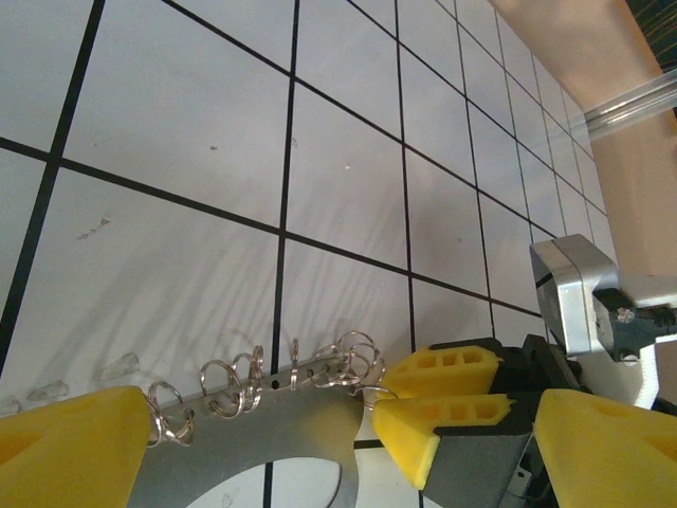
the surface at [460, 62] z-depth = 0.414 m
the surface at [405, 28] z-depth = 0.356 m
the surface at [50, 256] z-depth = 0.142 m
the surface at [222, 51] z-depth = 0.216 m
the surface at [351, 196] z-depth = 0.254 m
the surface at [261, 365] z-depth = 0.185 m
